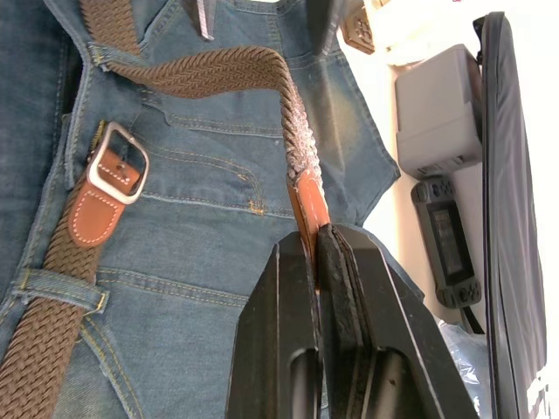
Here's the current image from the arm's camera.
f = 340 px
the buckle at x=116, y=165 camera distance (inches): 8.2
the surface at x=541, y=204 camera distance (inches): 22.3
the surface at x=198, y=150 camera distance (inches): 11.2
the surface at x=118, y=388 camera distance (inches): 8.3
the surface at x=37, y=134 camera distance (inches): 7.9
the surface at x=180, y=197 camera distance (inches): 10.3
